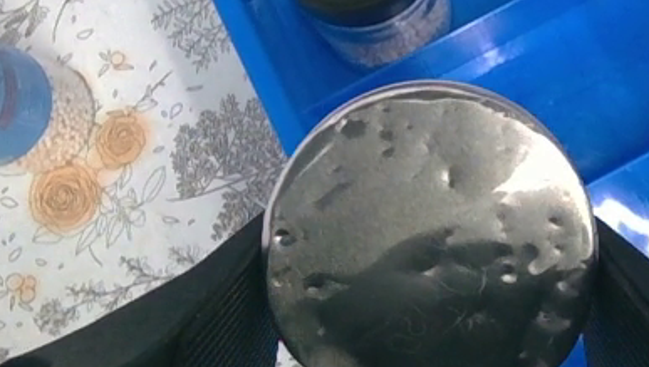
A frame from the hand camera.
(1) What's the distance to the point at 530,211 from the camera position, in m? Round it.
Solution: 0.11 m.
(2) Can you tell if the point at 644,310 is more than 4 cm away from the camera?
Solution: Yes.
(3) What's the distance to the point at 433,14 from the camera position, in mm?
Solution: 300 mm.
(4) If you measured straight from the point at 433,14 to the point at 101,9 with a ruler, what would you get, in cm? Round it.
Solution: 20 cm.
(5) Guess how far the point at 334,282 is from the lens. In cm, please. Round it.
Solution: 12 cm.
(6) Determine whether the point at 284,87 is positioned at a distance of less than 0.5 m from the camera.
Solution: Yes.
